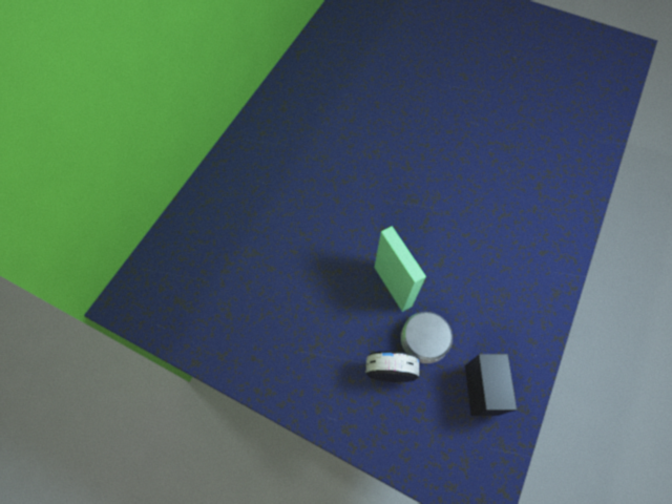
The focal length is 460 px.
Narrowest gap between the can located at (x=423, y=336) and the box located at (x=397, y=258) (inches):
0.8 inches
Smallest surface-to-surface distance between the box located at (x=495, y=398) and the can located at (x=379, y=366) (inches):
3.4 inches
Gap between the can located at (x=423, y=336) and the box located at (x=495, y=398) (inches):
1.5 inches
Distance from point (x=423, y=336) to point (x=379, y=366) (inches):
4.3 inches
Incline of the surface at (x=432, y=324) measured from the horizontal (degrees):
0°
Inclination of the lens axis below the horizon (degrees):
65°
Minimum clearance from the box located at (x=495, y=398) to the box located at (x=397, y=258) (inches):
5.3 inches
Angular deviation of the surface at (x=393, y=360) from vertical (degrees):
86°
